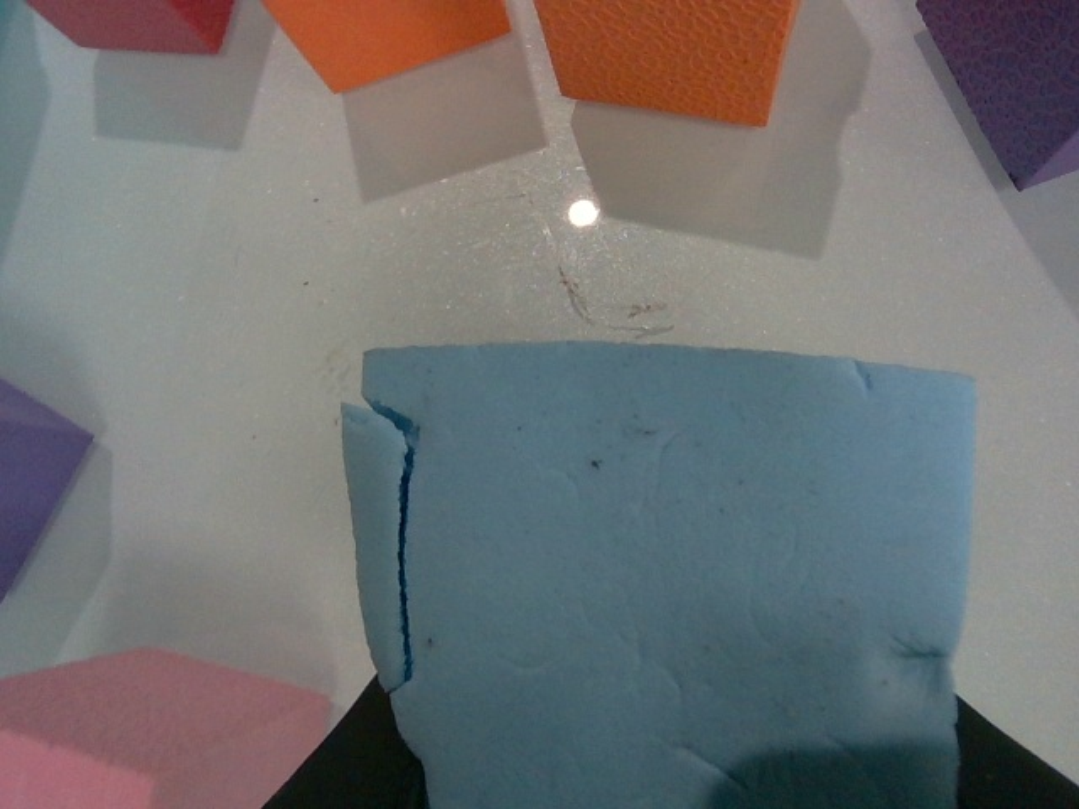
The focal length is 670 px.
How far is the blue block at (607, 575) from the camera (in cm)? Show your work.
Physical size ≈ 5.7 cm
Opposite edges: (358, 575), (966, 575)
Size in pixels = 966 - 358 = 608 px
Depth = focal length * physical size / size in pixels = 670 * 5.7 / 608 = 6.3 cm
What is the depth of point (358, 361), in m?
0.201
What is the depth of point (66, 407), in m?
0.221
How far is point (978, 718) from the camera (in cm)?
7.0
